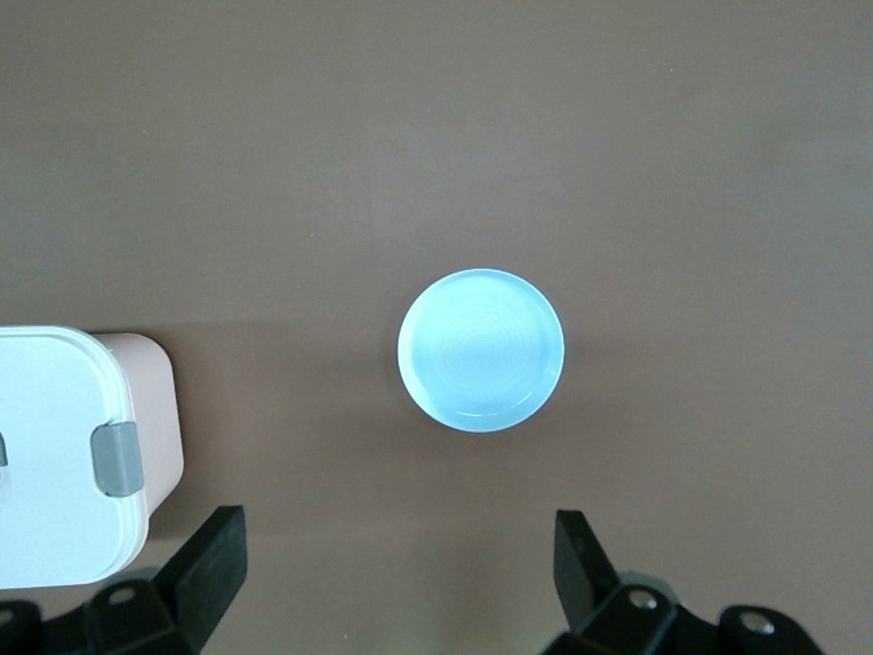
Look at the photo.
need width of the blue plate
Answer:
~19 cm
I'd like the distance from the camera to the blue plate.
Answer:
~60 cm
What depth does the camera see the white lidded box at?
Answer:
~46 cm
